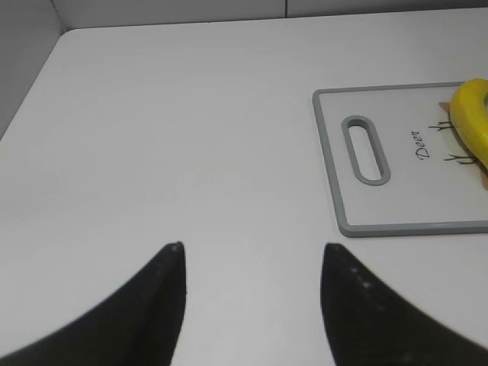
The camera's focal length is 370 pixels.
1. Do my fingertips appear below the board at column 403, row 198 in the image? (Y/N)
Y
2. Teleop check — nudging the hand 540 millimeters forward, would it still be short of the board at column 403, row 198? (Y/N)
N
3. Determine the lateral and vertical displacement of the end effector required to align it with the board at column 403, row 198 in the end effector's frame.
right by 162 millimeters, down by 93 millimeters
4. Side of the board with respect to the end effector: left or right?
right
